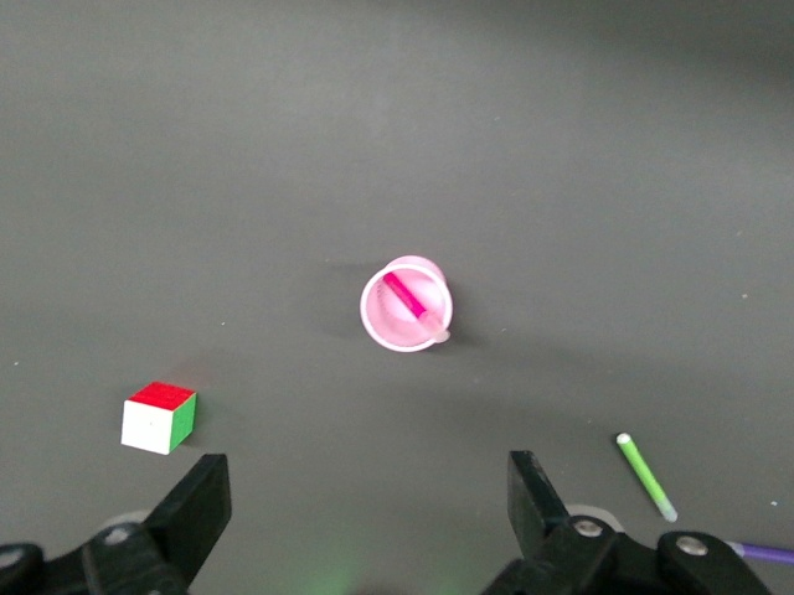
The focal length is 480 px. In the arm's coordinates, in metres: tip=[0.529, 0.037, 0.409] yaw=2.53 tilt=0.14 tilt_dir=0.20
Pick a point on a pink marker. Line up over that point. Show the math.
Pink marker: pixel (403, 294)
Going straight down, the gripper lands at: (424, 292)
Offset right in the image ≈ -0.022 m
Offset up in the image ≈ 0.000 m
Image right, in the arm's axes = (cos(yaw), sin(yaw)) = (cos(2.53), sin(2.53)) = (-0.819, 0.574)
Image up, in the arm's axes = (-sin(yaw), cos(yaw)) = (-0.574, -0.819)
Move = offset right × image right + offset up × image up = -0.022 × (-0.819, 0.574) + 0.000 × (-0.574, -0.819) = (0.018, -0.013) m
Goal = tip + move = (0.529, 0.037) + (0.018, -0.013) = (0.547, 0.024) m
Distance to move = √(0.018² + (-0.013)²) = 0.022 m
Lined up before moving (within 0.02 m)? 0.022 ≥ 0.02, so no
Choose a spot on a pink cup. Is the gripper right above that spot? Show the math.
Pink cup: pixel (393, 327)
Going straight down, the gripper lands at: (424, 292)
Offset right in the image ≈ -0.032 m
Offset up in the image ≈ -0.033 m
Image right, in the arm's axes = (cos(yaw), sin(yaw)) = (cos(2.53), sin(2.53)) = (-0.819, 0.574)
Image up, in the arm's axes = (-sin(yaw), cos(yaw)) = (-0.574, -0.819)
Move = offset right × image right + offset up × image up = -0.032 × (-0.819, 0.574) + (-0.033) × (-0.574, -0.819) = (0.045, 0.009) m
Goal = tip + move = (0.529, 0.037) + (0.045, 0.009) = (0.574, 0.046) m
Distance to move = √(0.045² + 0.009²) = 0.046 m
Lined up (within 0.02 m)? 0.046 ≥ 0.02, so no
